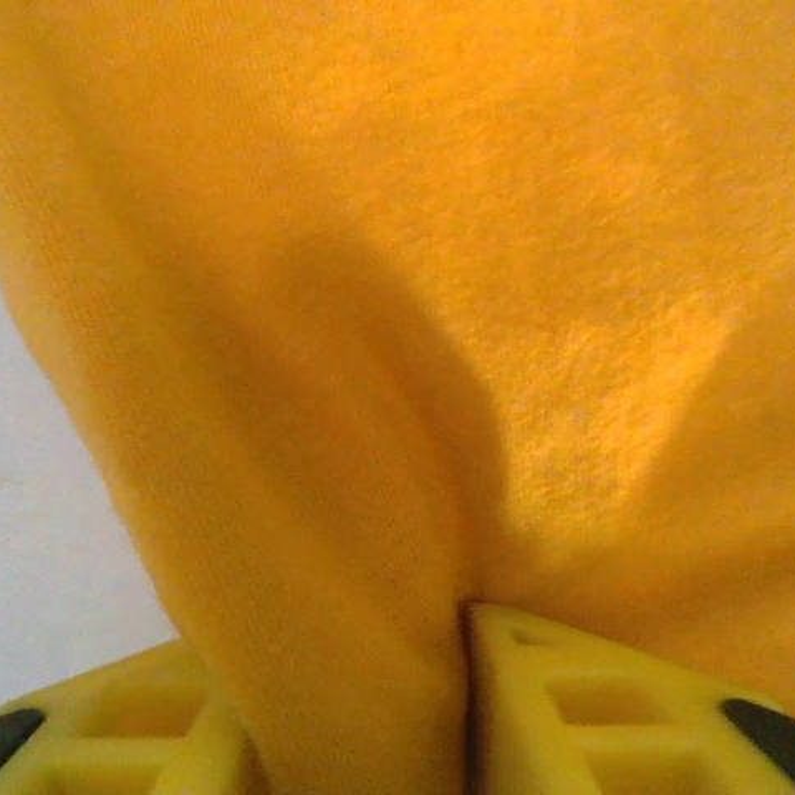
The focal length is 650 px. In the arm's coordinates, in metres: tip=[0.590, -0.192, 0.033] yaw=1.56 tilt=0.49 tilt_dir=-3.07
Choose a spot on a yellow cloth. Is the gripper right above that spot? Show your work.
Yellow cloth: at (270, 219)
Going straight down, the gripper lands at: (379, 639)
Gap right in the image ≈ -0.011 m
Gap up in the image ≈ 0.055 m
Image right, in the arm's axes = (cos(yaw), sin(yaw)) = (cos(1.56), sin(1.56)) = (0.011, 1.000)
Image up, in the arm's axes = (-sin(yaw), cos(yaw)) = (-1.000, 0.011)
Move = gap right × image right + gap up × image up = -0.011 × (0.011, 1.000) + 0.055 × (-1.000, 0.011) = (-0.055, -0.010) m
Target = tip + move = (0.590, -0.192) + (-0.055, -0.010) = (0.535, -0.202) m
Distance to move = √((-0.055)² + (-0.010)²) = 0.056 m
Lined up (within 0.02 m)? 0.056 ≥ 0.02, so no
